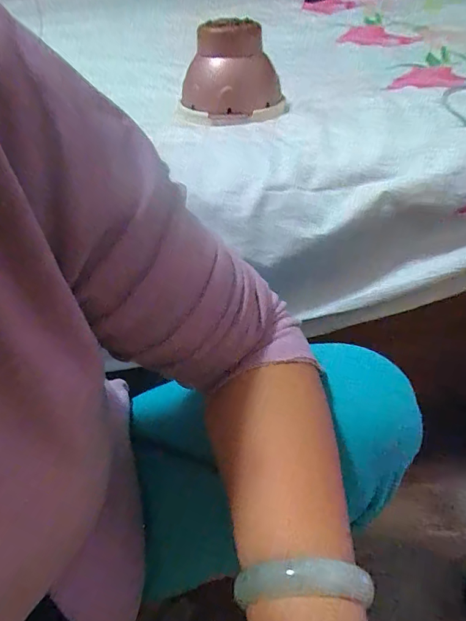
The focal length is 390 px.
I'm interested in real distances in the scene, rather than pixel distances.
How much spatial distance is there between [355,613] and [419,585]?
19.89 inches

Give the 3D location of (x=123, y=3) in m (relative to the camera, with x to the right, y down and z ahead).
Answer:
(-0.330, -0.923, 1.178)

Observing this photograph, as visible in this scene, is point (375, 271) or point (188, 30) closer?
point (375, 271)

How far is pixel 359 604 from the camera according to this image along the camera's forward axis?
185 millimetres

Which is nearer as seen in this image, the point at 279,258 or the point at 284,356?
the point at 284,356

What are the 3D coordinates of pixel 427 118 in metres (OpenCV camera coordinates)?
(0.249, -0.246, 0.502)

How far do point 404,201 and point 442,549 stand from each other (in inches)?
20.01

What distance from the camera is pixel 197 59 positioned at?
54.9cm

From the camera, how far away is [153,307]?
8.17 inches

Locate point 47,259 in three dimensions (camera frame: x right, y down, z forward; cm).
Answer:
(-7.3, -2.0, 15.4)

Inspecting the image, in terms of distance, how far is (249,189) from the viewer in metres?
0.431

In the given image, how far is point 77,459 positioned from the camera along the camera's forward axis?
0.663 ft

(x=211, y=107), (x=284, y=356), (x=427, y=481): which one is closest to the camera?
(x=284, y=356)

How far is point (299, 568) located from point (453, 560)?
0.528 m

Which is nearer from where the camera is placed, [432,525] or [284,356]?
[284,356]

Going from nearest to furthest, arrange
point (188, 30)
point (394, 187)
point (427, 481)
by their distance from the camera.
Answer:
point (394, 187)
point (427, 481)
point (188, 30)

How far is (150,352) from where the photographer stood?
226 mm

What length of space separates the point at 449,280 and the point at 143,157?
15.37 inches

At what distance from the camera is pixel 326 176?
0.434m

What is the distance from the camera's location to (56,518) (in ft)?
0.657

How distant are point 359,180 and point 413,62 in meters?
0.447

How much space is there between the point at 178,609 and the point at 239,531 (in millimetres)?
405

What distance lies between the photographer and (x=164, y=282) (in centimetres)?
20.6
